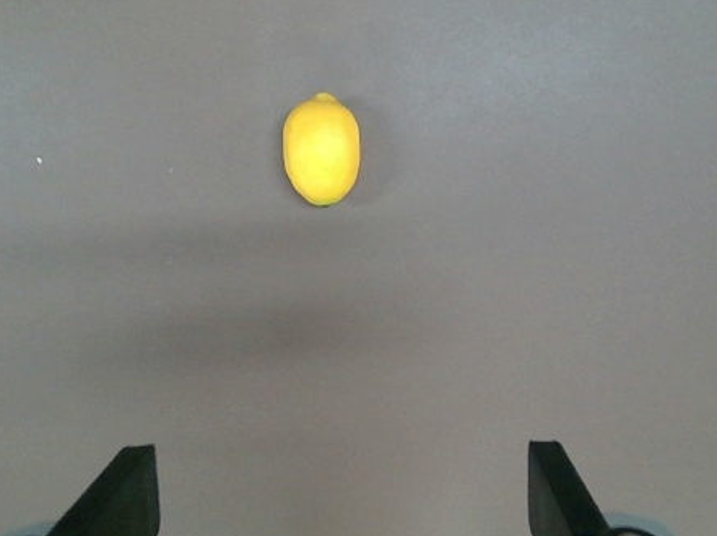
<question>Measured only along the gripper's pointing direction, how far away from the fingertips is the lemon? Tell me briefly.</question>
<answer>340 mm ahead.</answer>
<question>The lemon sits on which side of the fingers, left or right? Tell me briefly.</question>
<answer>Confirmed: left.</answer>
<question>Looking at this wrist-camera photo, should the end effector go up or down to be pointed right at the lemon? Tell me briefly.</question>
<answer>Up in the wrist-cam view.</answer>
